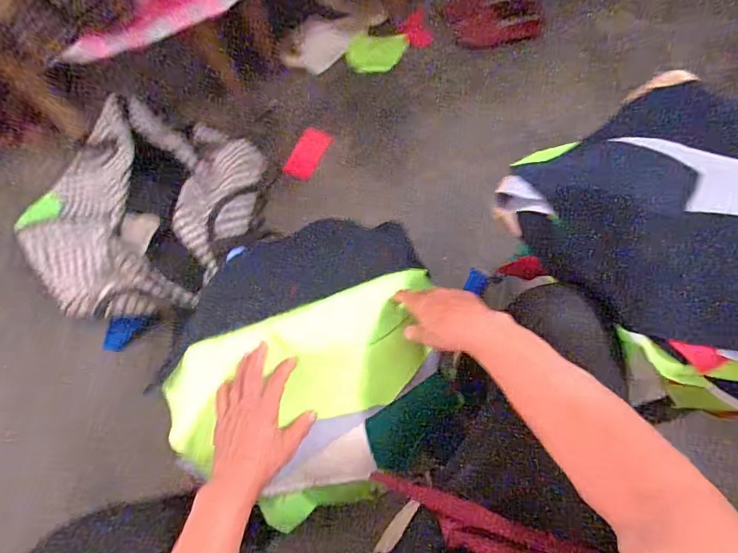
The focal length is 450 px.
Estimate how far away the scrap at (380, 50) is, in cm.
113.4
